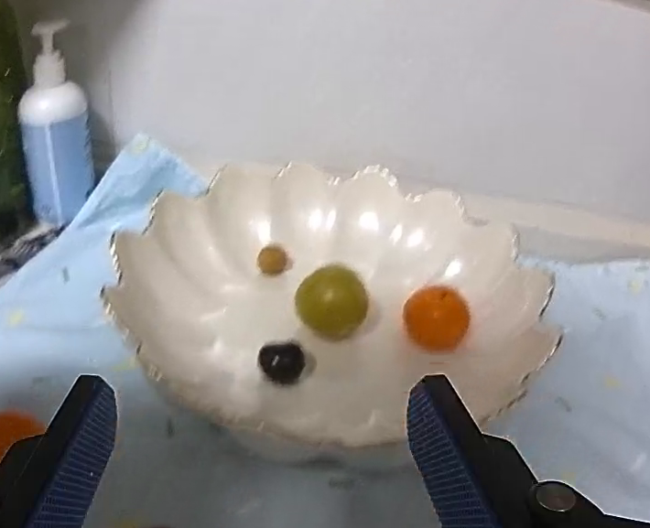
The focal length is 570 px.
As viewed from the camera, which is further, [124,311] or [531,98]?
[531,98]

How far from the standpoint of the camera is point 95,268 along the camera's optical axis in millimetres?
428

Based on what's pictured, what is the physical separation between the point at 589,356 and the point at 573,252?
12.4 cm

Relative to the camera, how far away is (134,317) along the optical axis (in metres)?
0.32

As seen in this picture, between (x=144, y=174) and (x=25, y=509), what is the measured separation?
433mm

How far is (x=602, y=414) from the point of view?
1.145 ft

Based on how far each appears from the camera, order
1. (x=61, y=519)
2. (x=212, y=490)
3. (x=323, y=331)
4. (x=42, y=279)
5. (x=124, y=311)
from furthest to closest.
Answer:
(x=42, y=279)
(x=323, y=331)
(x=124, y=311)
(x=212, y=490)
(x=61, y=519)

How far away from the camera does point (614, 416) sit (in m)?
0.35

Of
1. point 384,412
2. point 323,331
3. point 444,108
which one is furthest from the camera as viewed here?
point 444,108

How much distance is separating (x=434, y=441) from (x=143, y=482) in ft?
0.74

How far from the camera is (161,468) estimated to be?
0.942 feet

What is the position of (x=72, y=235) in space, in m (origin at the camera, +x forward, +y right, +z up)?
(0.448, -0.214, 0.023)

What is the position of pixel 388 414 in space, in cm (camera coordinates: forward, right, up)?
(32.8, 3.9, -9.0)

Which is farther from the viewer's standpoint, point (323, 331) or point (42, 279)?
point (42, 279)

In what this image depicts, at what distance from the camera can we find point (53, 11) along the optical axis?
16.61 inches

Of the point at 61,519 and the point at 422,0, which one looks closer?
the point at 61,519

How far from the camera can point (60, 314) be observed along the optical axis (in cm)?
37.8

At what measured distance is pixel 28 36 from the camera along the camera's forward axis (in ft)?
1.41

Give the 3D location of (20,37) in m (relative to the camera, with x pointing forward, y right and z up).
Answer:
(0.432, -0.276, 0.208)

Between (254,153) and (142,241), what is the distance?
0.15m

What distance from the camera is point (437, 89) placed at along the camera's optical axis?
43.5 centimetres

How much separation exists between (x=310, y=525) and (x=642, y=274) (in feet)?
1.17

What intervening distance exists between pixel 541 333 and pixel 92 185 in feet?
1.27
